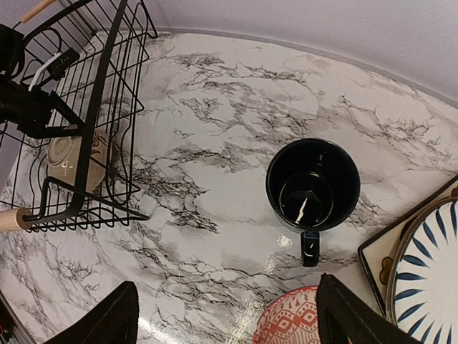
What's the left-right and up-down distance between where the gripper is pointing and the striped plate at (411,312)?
right by 8.3 inches, down by 5.4 inches
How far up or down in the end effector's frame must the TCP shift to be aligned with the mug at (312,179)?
down by 1.9 inches
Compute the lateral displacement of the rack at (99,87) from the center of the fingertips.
left by 5.3 inches
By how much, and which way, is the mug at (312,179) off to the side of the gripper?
right by 4.3 inches
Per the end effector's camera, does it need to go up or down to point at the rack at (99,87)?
up
